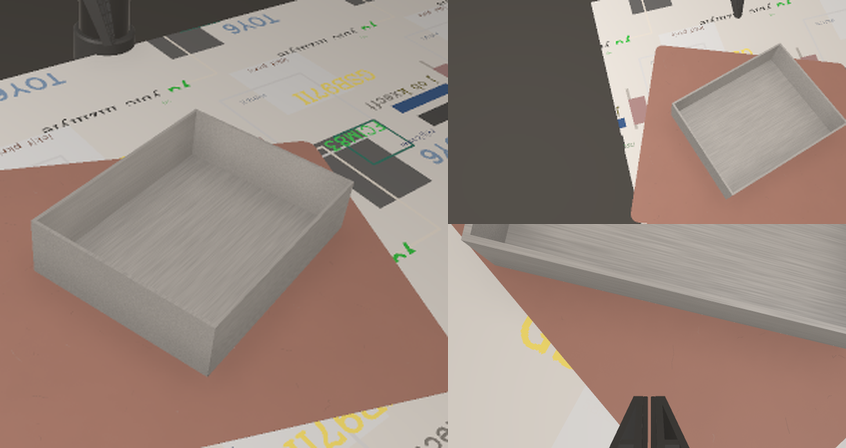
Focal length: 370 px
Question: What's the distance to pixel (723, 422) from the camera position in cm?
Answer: 27.3 cm.

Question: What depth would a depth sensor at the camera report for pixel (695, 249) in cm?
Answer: 26.8 cm.

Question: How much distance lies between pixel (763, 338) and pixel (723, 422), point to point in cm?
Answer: 7.0 cm.

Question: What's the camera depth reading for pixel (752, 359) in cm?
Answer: 27.7 cm.

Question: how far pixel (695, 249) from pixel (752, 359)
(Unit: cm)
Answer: 9.2 cm.

